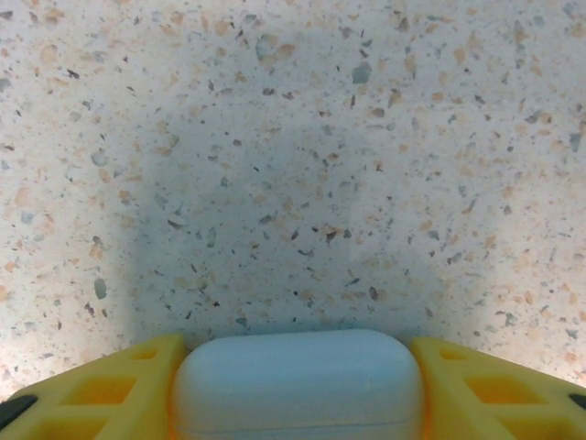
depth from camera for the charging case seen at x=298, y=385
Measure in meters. The depth is 0.072 m.
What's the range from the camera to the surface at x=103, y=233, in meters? That's 0.091 m.
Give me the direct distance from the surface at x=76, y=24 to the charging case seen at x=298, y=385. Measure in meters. The distance is about 0.096 m.
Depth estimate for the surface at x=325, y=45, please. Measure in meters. 0.084 m or so.
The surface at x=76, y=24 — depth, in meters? Approximately 0.084 m.
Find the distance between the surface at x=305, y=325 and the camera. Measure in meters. 0.094 m, roughly.
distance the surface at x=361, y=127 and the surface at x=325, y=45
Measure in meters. 0.021 m
